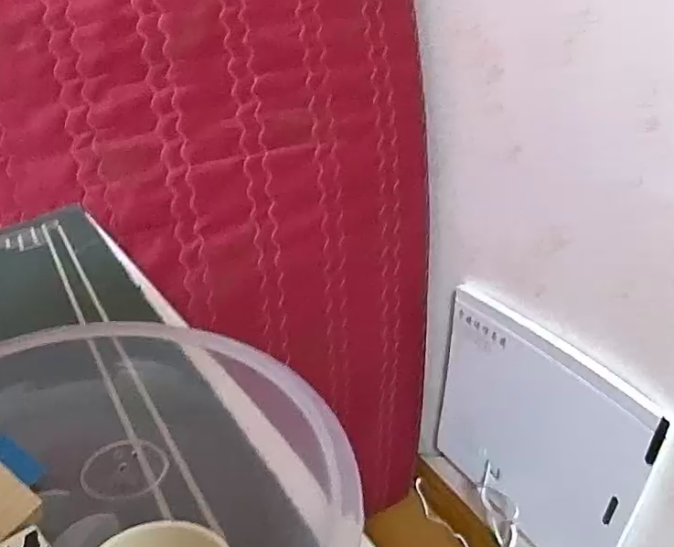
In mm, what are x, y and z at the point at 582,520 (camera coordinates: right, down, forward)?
(367, 313, 695)

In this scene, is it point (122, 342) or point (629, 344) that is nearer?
point (122, 342)

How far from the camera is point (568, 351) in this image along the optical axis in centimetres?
70.5

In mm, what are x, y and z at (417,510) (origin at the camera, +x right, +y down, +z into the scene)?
(177, 456, 1051)

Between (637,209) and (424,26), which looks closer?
(637,209)

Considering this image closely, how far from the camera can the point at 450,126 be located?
0.811 meters

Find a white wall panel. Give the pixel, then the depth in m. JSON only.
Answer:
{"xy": [545, 436], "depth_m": 0.751}

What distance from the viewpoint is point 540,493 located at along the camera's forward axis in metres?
0.769

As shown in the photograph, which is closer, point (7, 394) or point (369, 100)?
point (7, 394)

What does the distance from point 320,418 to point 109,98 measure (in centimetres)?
51.2

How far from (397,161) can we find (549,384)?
37.0cm

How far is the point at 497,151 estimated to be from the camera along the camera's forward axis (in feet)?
2.474

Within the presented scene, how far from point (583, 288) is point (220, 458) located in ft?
1.967

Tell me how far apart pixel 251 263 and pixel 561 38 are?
497 mm

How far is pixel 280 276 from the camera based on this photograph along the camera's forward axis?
74.8 centimetres

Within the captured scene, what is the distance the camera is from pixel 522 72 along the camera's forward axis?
68.1 cm

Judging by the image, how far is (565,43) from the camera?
612 millimetres

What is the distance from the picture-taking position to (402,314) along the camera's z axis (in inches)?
35.69
